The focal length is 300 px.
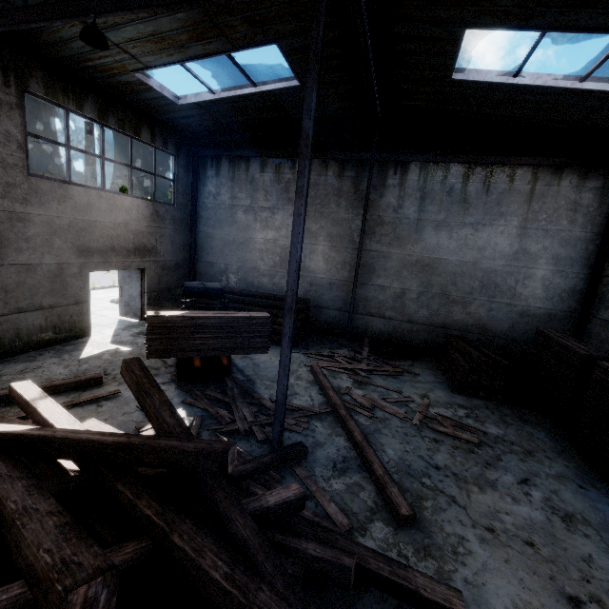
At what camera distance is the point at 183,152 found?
1313 cm

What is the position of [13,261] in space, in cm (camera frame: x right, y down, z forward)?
(-760, -113, 796)

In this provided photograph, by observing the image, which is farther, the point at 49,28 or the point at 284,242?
the point at 284,242

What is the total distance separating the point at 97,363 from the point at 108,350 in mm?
958

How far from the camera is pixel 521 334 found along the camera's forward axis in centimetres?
1117

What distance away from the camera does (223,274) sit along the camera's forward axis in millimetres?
14430

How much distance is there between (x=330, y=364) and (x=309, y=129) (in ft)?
23.5

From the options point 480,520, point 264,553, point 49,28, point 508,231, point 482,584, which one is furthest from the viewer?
point 508,231

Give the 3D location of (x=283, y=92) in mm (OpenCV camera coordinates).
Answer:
(-682, -6747, 9703)

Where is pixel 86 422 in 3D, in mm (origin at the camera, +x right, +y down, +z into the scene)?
(-3236, 1755, 4512)

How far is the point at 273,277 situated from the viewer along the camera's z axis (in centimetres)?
1370

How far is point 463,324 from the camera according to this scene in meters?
11.7

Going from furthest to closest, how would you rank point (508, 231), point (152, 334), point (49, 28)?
point (508, 231) > point (49, 28) > point (152, 334)

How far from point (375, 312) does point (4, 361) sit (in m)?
11.8

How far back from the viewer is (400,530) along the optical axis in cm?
435

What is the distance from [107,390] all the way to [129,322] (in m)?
6.21

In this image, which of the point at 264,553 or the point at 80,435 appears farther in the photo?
the point at 80,435

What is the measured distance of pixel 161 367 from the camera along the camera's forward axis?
859 cm

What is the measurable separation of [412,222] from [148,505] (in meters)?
11.6

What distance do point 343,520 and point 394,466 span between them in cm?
170

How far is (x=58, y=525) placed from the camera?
2.08m

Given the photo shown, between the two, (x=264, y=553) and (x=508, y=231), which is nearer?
(x=264, y=553)

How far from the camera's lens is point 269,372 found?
29.7 ft
